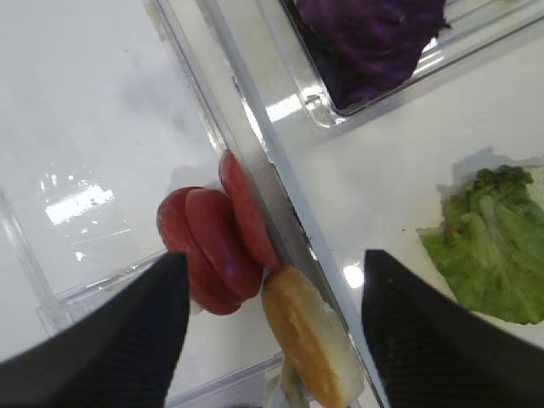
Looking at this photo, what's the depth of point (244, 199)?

~231 millimetres

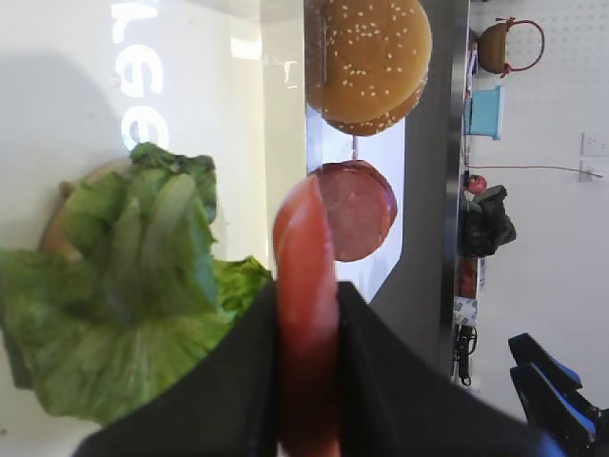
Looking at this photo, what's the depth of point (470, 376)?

~1676 millimetres

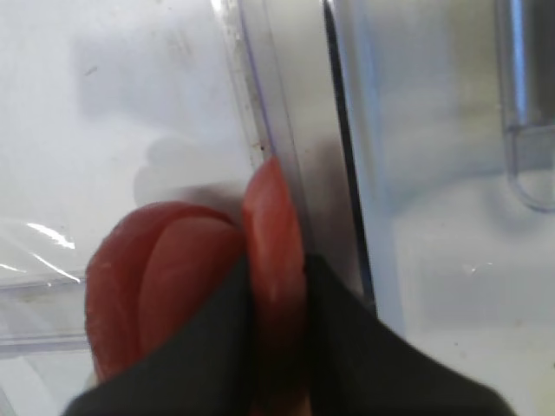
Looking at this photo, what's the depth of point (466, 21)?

~120 millimetres

